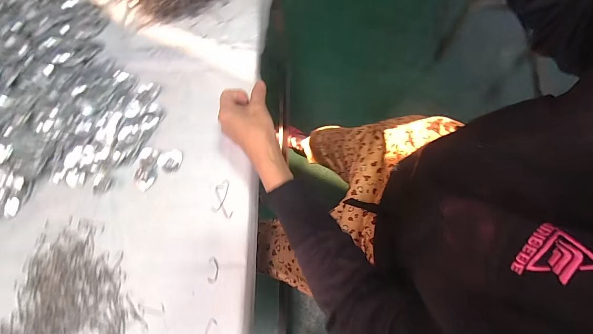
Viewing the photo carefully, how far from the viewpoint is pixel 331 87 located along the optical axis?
155.7cm

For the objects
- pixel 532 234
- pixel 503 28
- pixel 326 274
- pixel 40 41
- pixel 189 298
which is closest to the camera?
pixel 532 234

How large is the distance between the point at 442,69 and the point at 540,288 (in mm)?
1589

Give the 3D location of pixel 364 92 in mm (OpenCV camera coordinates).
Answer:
(356, -393, 1577)

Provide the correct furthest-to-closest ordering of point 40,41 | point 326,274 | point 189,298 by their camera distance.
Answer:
point 40,41 → point 189,298 → point 326,274

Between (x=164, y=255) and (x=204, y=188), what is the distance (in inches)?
4.51

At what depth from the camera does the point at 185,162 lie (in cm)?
48.1

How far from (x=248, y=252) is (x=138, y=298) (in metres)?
0.17

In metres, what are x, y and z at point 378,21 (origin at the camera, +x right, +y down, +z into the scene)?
(0.405, -0.715, 1.471)

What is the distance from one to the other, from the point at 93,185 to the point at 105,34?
297 millimetres

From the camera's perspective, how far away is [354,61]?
4.902 feet

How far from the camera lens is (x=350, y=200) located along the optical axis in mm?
501

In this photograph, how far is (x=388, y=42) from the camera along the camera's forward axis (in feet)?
4.78

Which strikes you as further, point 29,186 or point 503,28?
point 503,28

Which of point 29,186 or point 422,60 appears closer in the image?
point 29,186

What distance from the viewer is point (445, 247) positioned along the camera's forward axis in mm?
200

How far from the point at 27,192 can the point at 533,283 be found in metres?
0.65

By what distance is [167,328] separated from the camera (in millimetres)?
416

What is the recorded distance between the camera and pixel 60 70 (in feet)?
1.74

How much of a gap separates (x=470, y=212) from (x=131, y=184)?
0.47 metres

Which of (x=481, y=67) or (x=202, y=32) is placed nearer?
(x=202, y=32)

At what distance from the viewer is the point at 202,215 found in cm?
46.0

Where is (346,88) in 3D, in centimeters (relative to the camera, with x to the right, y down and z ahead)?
(26.2, -40.8, 156.1)
